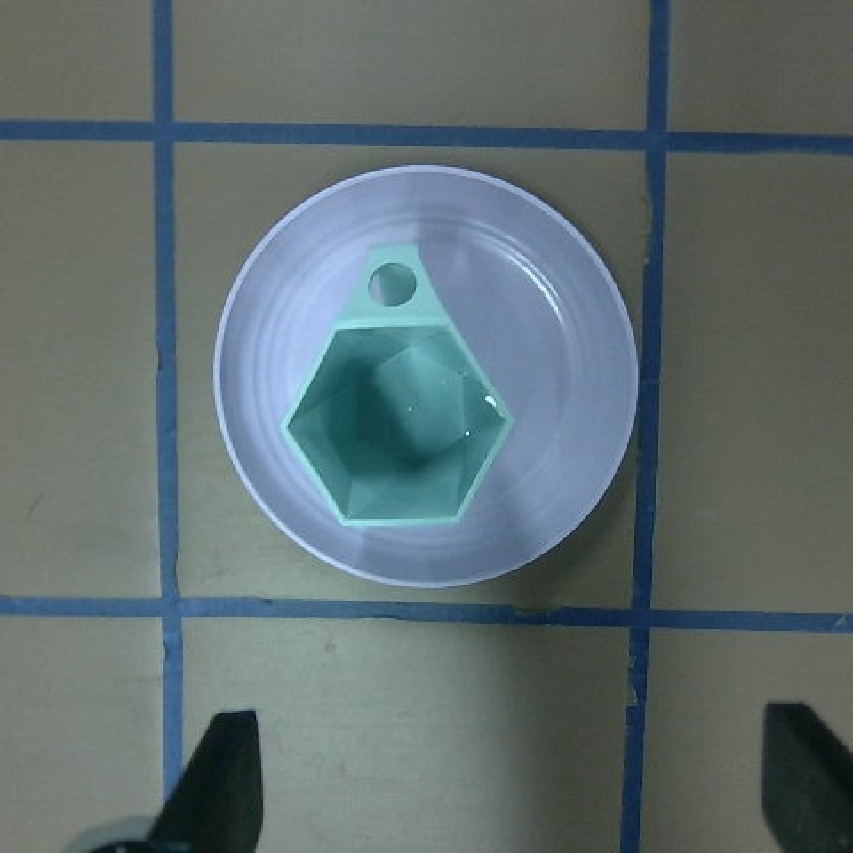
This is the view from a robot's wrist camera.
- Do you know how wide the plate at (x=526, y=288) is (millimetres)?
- about 203 mm
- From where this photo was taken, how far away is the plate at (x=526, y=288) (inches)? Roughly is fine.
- about 16 in
